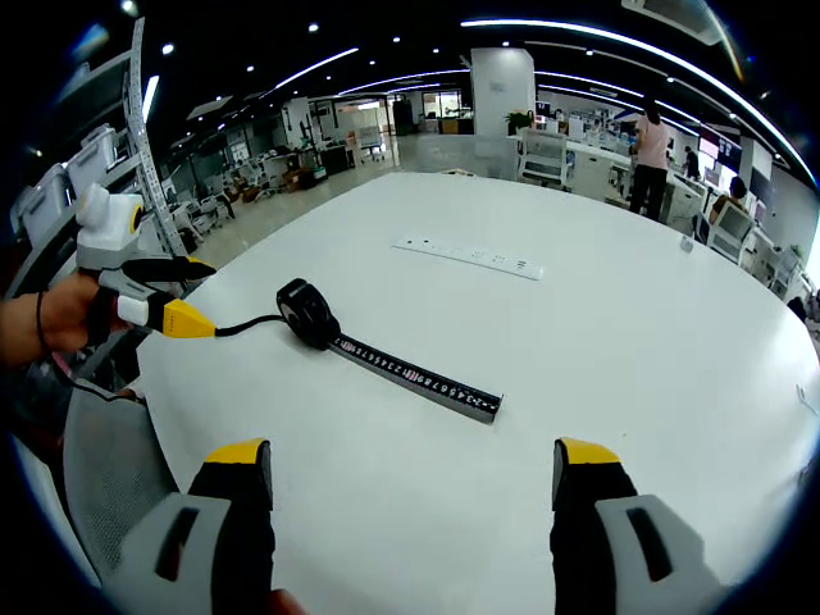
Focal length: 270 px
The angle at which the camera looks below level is 41°.
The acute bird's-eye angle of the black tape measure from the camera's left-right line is 31°.
